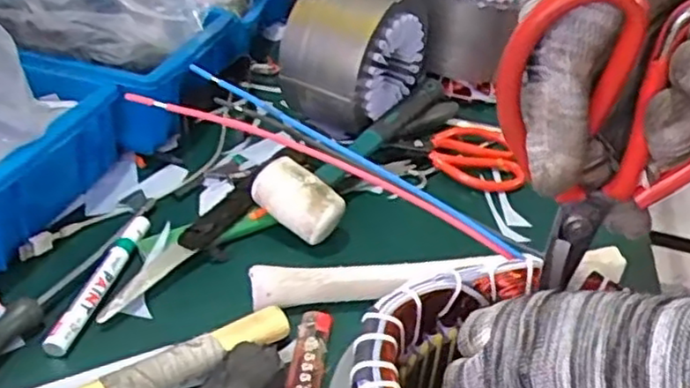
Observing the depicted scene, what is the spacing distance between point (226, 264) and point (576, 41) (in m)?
0.392

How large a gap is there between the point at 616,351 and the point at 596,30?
0.108 metres

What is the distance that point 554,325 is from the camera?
243 mm

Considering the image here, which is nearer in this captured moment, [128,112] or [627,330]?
[627,330]

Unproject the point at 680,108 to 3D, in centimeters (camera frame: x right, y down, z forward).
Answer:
(11.3, -2.9, 22.4)

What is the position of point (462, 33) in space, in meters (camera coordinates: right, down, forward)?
(0.130, -0.178, 0.760)

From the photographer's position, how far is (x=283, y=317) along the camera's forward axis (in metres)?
0.496

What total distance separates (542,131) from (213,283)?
1.178 ft

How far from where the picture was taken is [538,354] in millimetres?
242

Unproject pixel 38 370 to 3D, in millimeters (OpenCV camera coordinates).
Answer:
(-199, 115, 465)

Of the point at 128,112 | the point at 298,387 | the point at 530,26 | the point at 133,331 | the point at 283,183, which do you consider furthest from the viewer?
the point at 128,112

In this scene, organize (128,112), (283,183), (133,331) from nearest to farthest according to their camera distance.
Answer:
(133,331)
(283,183)
(128,112)

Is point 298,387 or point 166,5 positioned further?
point 166,5

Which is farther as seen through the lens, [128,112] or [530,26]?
[128,112]

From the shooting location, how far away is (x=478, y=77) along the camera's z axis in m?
0.788

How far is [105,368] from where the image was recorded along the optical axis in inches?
18.62

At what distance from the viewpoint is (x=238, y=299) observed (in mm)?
541

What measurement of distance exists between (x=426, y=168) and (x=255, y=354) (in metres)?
0.304

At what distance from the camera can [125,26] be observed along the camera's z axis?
2.105 ft

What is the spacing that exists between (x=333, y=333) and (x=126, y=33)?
0.342 metres

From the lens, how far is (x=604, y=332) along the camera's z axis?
234 millimetres

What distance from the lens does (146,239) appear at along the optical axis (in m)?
0.563

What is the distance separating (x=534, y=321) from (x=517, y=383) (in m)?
0.023
